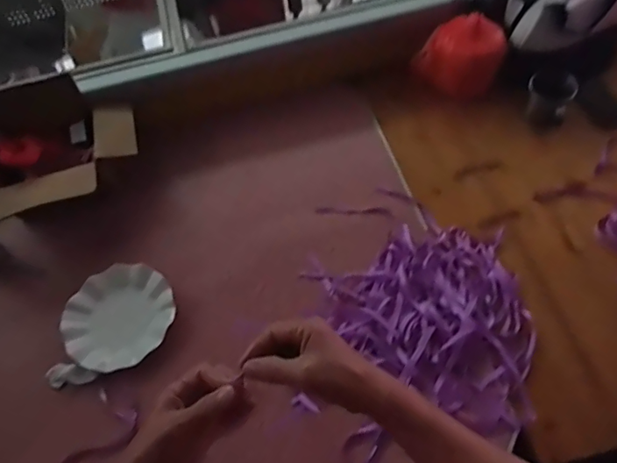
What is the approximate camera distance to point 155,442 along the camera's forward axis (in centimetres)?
44.4

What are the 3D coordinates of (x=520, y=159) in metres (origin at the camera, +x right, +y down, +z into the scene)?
(0.408, -0.139, 0.935)

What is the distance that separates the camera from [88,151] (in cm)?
97.2

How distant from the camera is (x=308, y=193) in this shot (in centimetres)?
93.4

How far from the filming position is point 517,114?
967mm

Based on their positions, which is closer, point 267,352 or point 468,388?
point 267,352

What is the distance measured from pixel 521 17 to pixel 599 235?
0.458 m

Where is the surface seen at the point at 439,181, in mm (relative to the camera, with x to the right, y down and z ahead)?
(252, -97, 937)

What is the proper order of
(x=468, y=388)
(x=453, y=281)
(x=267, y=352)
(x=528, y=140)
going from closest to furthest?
(x=267, y=352), (x=468, y=388), (x=453, y=281), (x=528, y=140)

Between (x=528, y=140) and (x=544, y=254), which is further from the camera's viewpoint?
(x=528, y=140)

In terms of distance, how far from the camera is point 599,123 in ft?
3.166

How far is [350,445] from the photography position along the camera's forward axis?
0.703 metres

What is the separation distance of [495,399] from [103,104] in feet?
2.882

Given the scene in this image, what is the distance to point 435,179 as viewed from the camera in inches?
36.99

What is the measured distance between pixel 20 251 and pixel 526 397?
0.881 m

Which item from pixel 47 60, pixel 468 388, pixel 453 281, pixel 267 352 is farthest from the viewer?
pixel 47 60

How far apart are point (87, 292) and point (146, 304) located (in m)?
0.113

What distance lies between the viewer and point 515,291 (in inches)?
31.77

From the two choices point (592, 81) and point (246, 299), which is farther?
point (592, 81)

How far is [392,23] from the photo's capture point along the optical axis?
3.329ft

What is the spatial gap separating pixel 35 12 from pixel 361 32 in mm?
2071

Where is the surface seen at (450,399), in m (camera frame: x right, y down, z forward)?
(0.211, 0.249, 0.721)

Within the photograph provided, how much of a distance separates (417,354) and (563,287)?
26.7 centimetres
